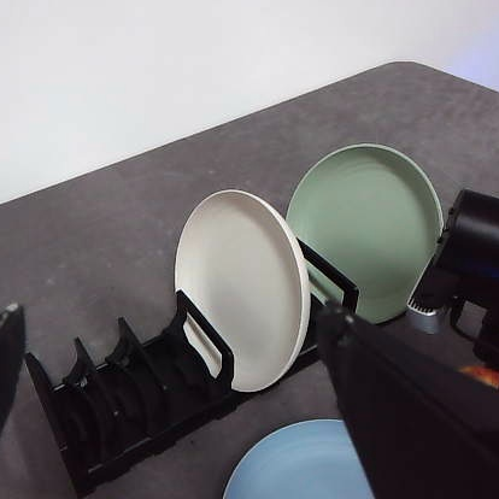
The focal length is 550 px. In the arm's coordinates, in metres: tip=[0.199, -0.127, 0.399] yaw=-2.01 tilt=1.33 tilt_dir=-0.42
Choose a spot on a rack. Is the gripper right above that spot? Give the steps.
Rack: at (129, 404)
Going straight down, the gripper lands: below the picture
Gap right in the picture ≈ -0.078 m
Gap up in the picture ≈ 0.251 m
Picture right, in the arm's axes = (cos(yaw), sin(yaw)) = (cos(-2.01), sin(-2.01)) = (-0.425, -0.905)
Picture up, in the arm's axes = (-sin(yaw), cos(yaw)) = (0.905, -0.425)
Move = gap right * picture right + gap up * picture up = -0.078 * (-0.425, -0.905) + 0.251 * (0.905, -0.425) = (0.260, -0.036) m
New position = tip + move = (0.199, -0.127) + (0.260, -0.036) = (0.459, -0.163) m
Distance to move = sqrt(0.260^2 + (-0.036)^2) = 0.262 m
Lined up (within 0.02 m)? 0.262 >= 0.02, so no
